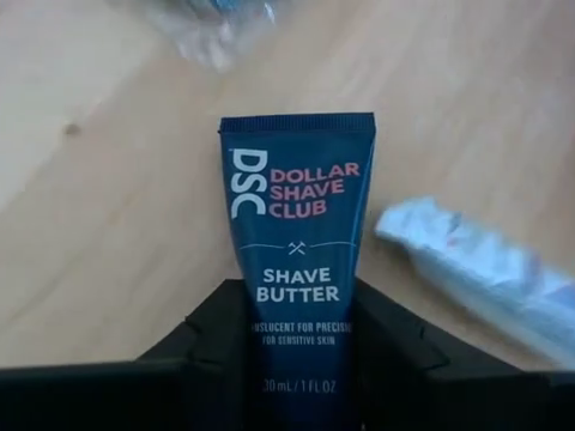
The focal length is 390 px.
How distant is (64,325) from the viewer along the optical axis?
4.42 inches

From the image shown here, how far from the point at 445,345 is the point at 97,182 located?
11.1 centimetres

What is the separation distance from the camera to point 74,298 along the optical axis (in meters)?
0.12

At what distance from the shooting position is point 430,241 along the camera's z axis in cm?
12.3

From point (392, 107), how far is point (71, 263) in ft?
0.42

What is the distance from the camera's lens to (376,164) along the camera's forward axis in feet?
0.48

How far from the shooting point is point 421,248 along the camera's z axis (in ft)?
0.40

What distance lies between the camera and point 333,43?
0.15 meters

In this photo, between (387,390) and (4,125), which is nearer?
(387,390)

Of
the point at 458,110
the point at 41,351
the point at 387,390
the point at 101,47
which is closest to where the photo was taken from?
the point at 387,390

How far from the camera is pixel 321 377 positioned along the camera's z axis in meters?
0.09

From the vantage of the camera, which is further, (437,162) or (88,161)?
(437,162)

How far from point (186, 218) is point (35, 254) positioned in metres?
0.05

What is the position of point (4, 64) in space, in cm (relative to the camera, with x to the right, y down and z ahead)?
(-9.7, -5.2, 12.6)

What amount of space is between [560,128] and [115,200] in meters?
0.18

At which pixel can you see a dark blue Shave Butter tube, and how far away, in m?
(298, 205), 0.096 m

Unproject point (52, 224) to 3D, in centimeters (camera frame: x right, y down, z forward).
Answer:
(-7.5, 0.3, 11.8)

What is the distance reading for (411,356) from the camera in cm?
6.5
